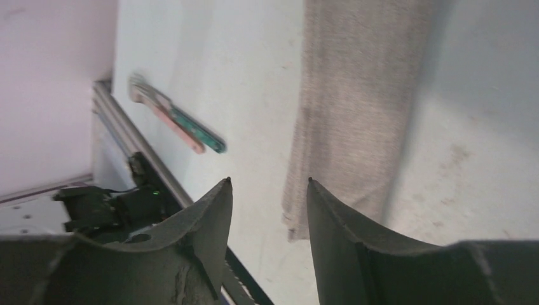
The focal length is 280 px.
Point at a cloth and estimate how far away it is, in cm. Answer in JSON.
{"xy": [365, 35], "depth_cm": 18.9}
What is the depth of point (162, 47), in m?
0.38
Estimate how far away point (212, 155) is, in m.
0.35
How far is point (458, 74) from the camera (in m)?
0.17
